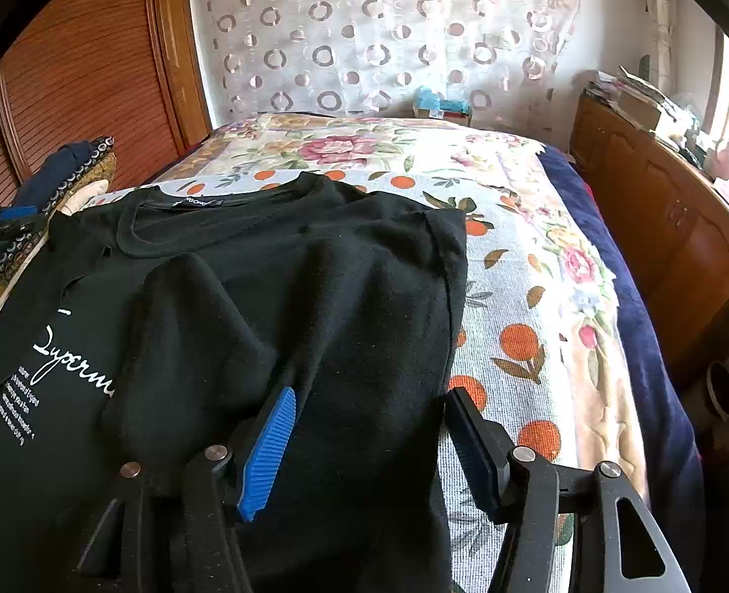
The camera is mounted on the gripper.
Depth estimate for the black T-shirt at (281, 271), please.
Maybe 14.6cm.
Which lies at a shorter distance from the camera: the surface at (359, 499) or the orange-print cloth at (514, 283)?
The surface at (359, 499), by the look of it.
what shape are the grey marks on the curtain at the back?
round, mostly rings
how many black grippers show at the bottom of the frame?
There are two black grippers.
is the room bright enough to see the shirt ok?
yes, daylight, well lit
